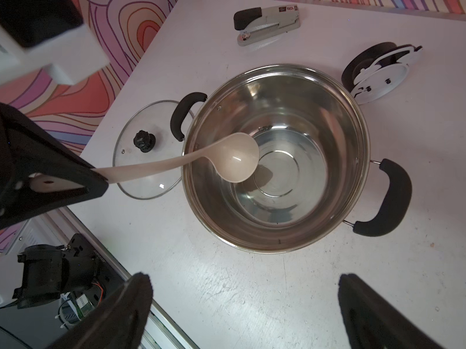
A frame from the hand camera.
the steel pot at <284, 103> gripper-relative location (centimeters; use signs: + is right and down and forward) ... (6.1, -3.7, 30.2)
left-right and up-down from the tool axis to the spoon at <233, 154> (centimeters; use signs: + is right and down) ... (-2.8, 3.4)
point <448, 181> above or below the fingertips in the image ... above
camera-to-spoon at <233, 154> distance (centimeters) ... 33.7
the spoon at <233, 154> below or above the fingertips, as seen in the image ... above
